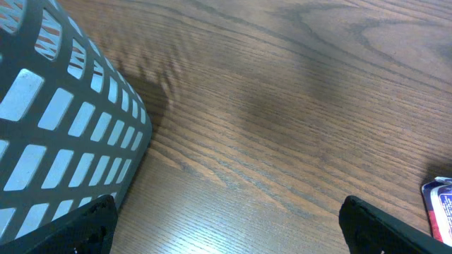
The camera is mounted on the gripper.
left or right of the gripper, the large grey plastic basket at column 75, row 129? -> Measured against the claw, the large grey plastic basket lies left.
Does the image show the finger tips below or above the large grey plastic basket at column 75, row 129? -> The finger tips appear below the large grey plastic basket at column 75, row 129 in the image.
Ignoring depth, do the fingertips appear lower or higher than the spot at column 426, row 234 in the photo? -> In the photo, the fingertips appear higher than the spot at column 426, row 234.
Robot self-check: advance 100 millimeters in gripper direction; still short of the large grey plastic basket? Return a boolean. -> False
